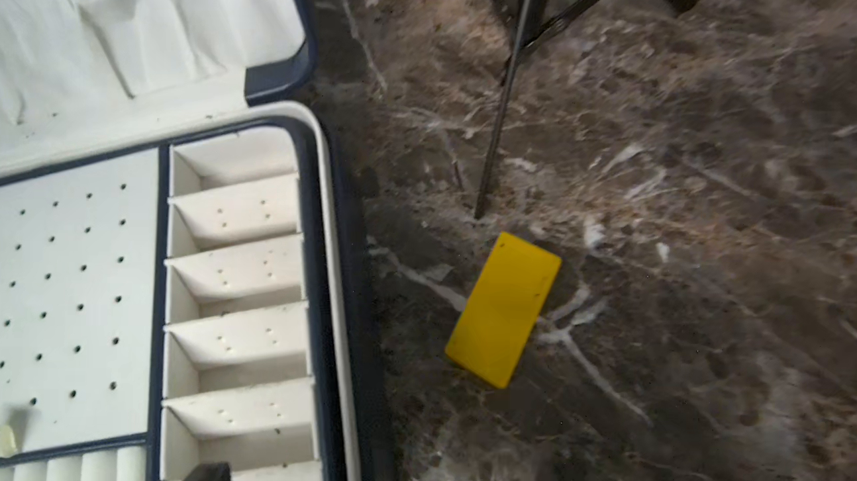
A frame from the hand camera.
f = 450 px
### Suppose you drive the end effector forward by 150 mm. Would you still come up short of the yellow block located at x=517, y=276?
no

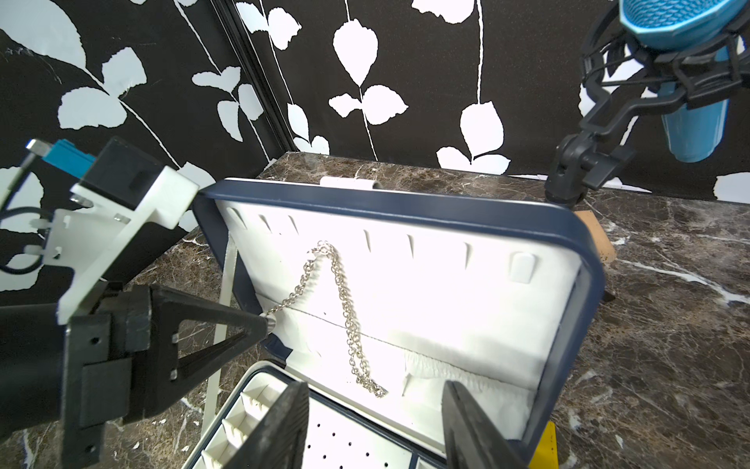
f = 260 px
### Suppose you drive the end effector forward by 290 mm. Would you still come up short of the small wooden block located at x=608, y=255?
no

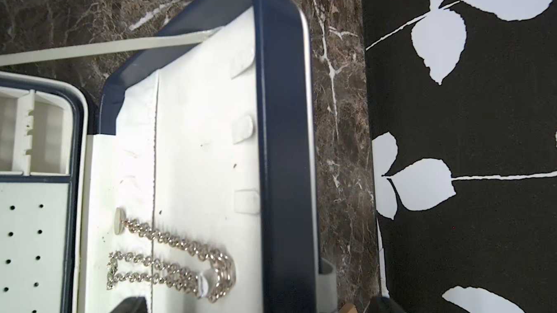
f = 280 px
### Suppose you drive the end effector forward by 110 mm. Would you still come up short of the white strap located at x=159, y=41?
no

